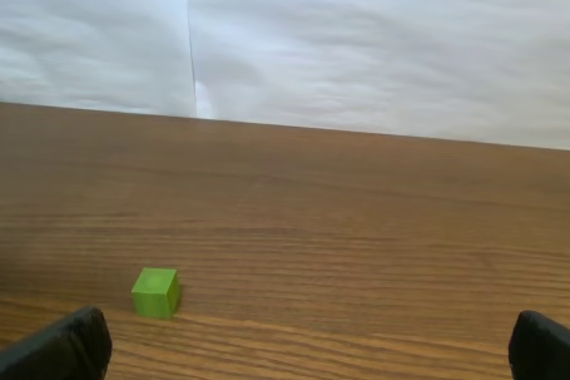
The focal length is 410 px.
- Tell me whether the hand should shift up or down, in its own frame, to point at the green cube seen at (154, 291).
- Down
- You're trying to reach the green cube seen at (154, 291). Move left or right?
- Left
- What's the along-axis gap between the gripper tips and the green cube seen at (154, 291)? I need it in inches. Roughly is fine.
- 6 in
